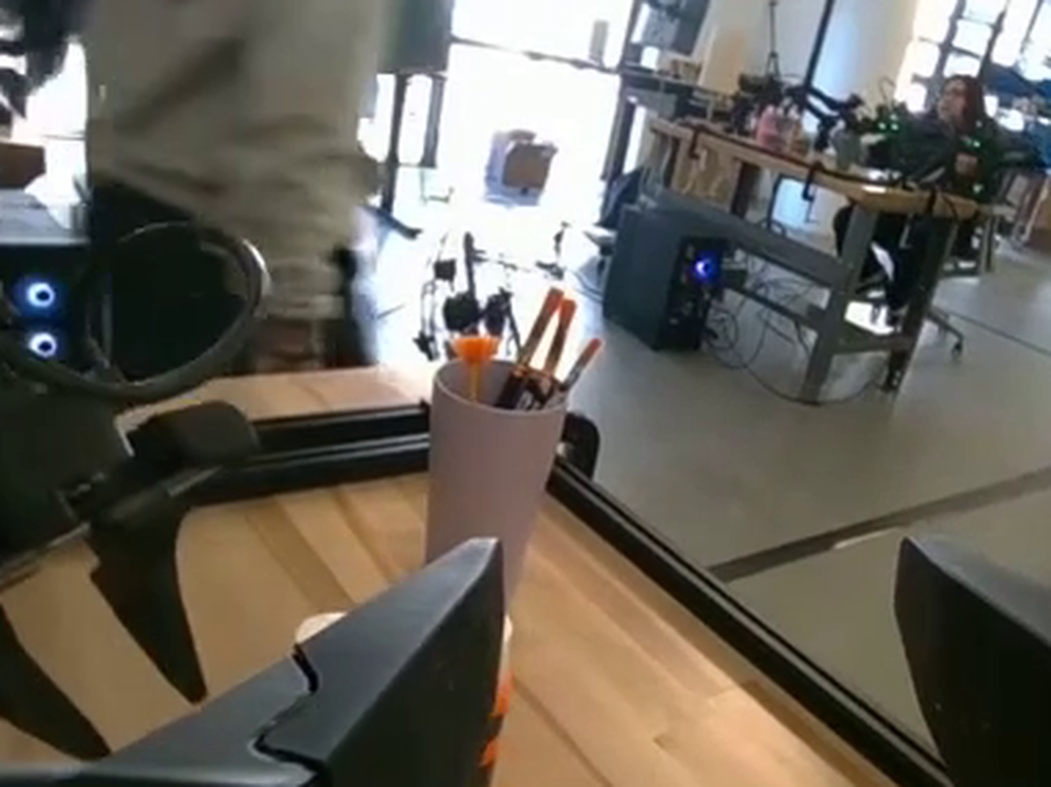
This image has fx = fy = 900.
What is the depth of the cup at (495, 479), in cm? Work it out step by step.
True size ~ 6.4 cm
Endpoints: (431, 463), (543, 491)
Size in pixels = sqrt((543 - 431)**2 + (491 - 463)**2) = 115 px
Distance from the camera = focal length * true size / size in pixels = 900 * 6.4 / 115 = 50.1 cm
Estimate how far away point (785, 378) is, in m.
3.542
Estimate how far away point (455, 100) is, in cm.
469.1
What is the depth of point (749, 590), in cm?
215.8
